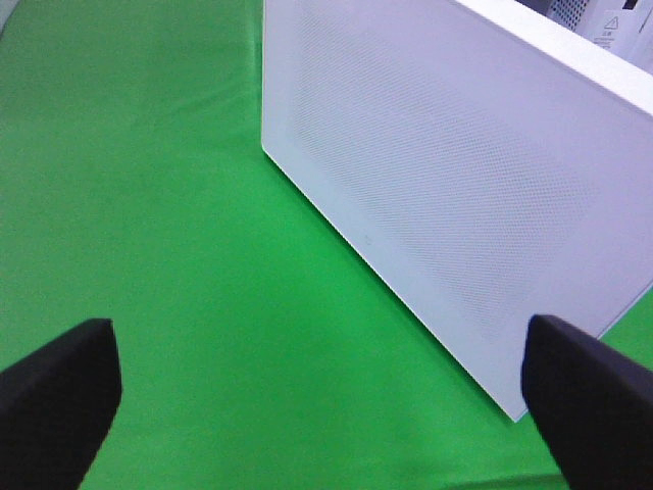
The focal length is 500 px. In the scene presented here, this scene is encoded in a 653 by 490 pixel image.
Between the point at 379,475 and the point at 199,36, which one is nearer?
the point at 379,475

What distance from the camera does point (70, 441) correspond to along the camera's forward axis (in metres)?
0.099

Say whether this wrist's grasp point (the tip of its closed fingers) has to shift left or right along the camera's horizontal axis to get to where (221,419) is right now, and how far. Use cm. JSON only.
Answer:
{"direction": "left", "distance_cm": 7.0}

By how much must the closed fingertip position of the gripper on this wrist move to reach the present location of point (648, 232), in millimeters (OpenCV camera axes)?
(136, -28, 93)

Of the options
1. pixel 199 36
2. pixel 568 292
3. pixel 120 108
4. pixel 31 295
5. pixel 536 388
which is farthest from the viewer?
pixel 199 36

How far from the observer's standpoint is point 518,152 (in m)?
0.251

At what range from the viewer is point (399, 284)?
0.396 metres

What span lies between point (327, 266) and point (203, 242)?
0.111 meters

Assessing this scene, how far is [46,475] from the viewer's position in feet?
0.298

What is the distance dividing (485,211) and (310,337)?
0.175 m

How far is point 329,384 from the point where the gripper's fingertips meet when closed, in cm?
26.2

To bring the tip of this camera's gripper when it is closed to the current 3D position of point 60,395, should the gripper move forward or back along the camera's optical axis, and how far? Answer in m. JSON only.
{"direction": "back", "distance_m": 0.026}

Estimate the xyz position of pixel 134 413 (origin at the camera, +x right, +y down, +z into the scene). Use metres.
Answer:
(-0.130, 0.130, 0.347)

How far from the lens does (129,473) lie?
323 millimetres

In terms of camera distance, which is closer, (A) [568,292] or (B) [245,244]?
(A) [568,292]

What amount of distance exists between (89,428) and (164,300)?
1.014 ft

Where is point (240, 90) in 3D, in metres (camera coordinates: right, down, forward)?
(-0.098, -0.154, 0.588)

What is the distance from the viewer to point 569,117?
0.222m

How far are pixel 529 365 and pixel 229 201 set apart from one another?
387 mm

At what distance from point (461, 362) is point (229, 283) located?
19.3cm

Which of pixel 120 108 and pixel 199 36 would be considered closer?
pixel 120 108

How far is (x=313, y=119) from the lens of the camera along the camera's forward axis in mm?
399

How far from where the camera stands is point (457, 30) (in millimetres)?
252

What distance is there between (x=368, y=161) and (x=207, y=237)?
0.172 m

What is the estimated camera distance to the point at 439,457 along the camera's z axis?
34.1 centimetres

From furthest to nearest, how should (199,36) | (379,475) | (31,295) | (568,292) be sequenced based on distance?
(199,36) > (31,295) > (379,475) > (568,292)

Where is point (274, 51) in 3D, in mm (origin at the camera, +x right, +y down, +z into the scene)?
(-40, -137, 405)
